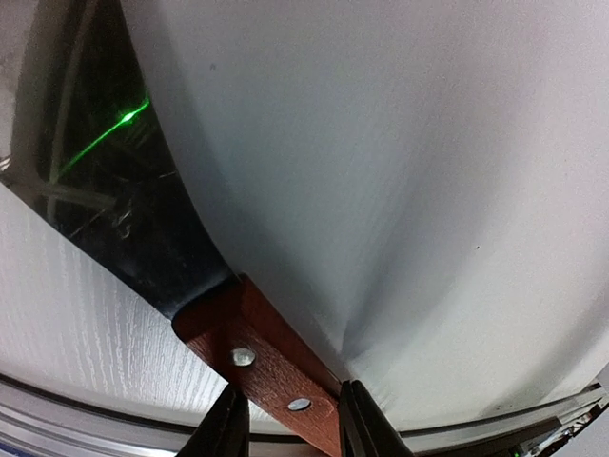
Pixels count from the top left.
**am i right that the scraper located at [271, 366] is further from camera than the spot at [515, 407]
Return a boolean.**
false

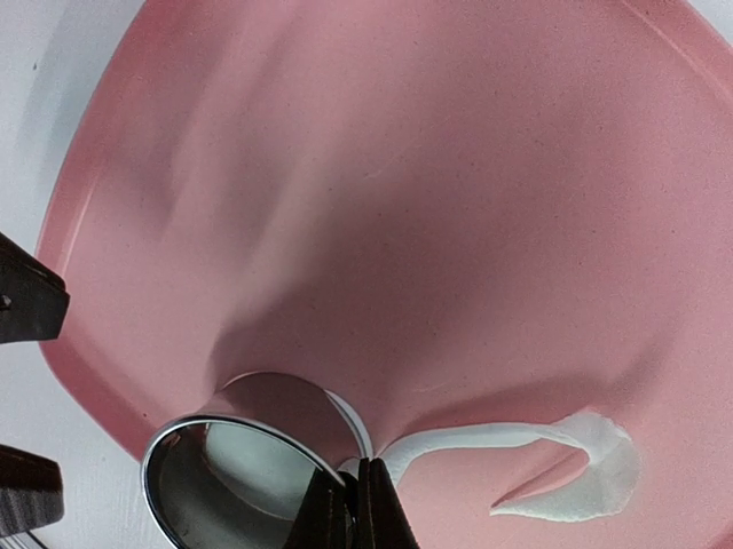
**am i right that the pink tray located at [401, 172] is further from camera than the spot at [29, 170]
Return a boolean.**
false

